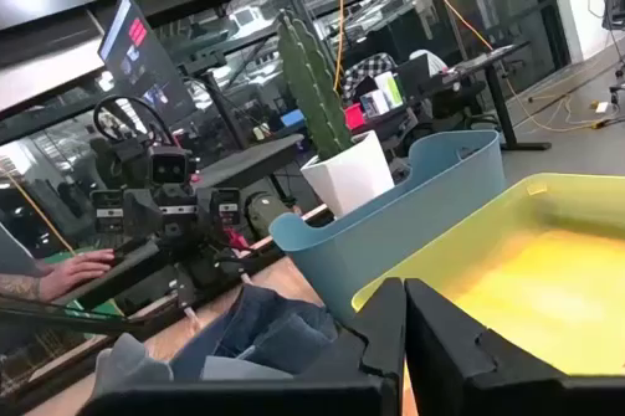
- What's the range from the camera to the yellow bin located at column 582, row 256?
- 0.390 meters.
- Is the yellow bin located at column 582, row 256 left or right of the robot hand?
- Right.
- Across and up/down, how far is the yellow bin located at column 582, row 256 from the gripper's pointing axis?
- 0.195 meters to the right / 0.109 meters down.
